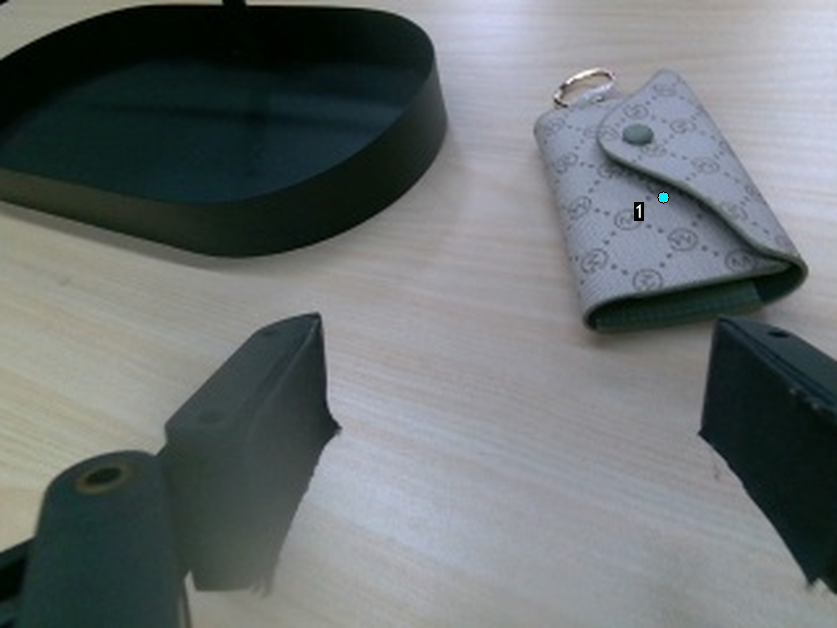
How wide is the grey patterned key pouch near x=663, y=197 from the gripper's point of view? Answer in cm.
approximately 5.9 centimetres
